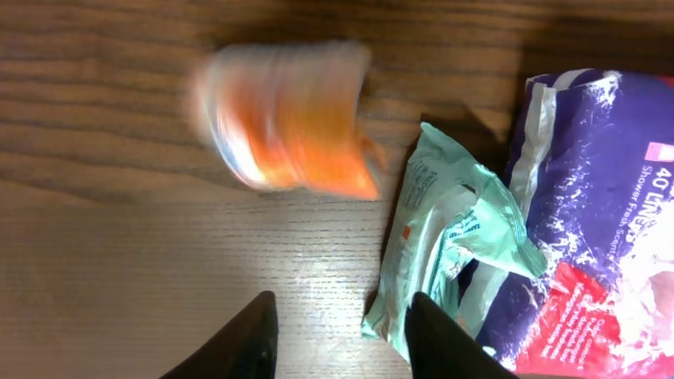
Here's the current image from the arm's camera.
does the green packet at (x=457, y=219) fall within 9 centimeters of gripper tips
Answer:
yep
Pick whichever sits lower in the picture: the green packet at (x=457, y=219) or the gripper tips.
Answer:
the gripper tips
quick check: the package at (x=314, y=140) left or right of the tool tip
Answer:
left
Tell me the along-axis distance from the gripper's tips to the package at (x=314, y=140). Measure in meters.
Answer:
about 0.075 meters
